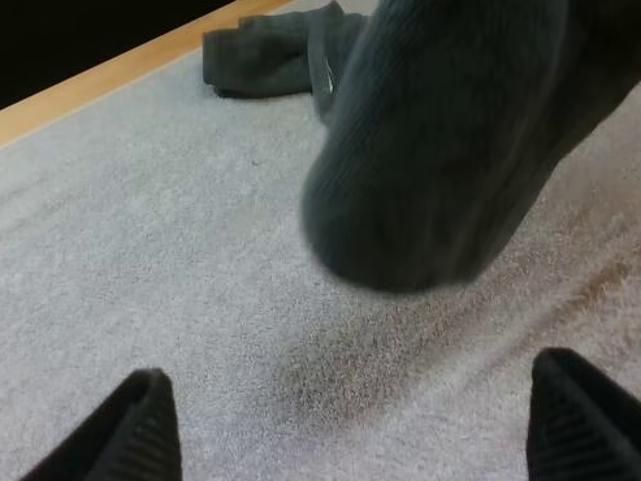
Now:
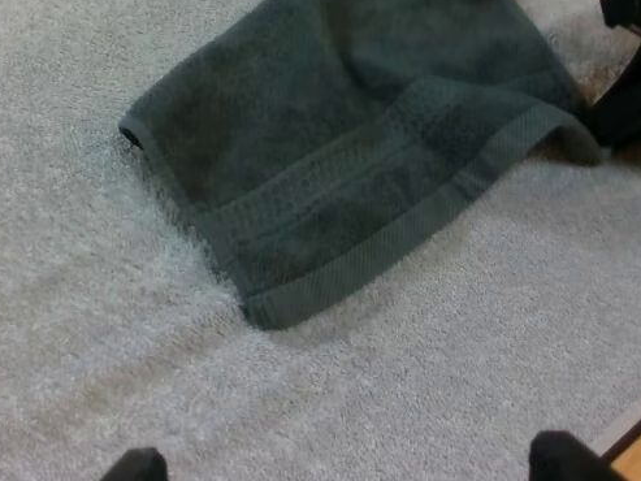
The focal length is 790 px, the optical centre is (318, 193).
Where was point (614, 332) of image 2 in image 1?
out of view
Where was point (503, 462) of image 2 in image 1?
out of view
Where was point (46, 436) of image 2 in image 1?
out of view
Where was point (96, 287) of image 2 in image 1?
out of view
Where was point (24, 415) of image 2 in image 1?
out of view
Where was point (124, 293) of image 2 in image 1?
out of view
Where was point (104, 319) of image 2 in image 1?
out of view
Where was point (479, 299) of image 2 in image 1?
out of view
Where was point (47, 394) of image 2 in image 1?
out of view
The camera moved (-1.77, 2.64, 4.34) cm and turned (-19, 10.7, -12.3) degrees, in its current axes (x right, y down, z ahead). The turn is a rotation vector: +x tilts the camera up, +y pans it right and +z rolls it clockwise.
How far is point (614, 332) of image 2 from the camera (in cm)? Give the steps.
Match in image 1: out of view, so can't triangulate
Depth by eye ~ 39.3 cm
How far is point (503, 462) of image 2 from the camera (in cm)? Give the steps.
Match in image 1: out of view, so can't triangulate
Depth by eye ~ 35.0 cm
